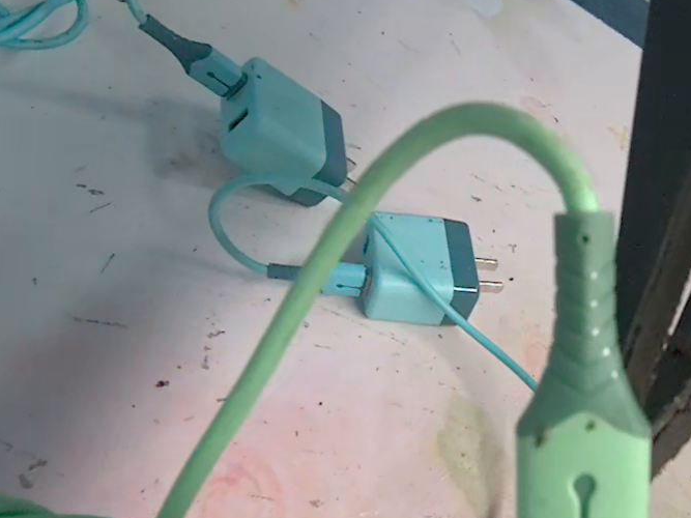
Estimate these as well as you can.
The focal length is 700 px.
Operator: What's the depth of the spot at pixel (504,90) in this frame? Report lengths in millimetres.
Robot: 434 millimetres
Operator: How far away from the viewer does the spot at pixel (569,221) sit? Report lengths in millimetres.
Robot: 72 millimetres
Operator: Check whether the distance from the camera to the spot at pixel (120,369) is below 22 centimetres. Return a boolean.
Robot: false
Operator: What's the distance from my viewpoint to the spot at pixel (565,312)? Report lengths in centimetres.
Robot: 7.1 centimetres
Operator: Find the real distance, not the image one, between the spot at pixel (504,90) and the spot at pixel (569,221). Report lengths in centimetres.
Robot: 38.1 centimetres
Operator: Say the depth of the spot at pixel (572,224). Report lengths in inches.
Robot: 2.8 inches
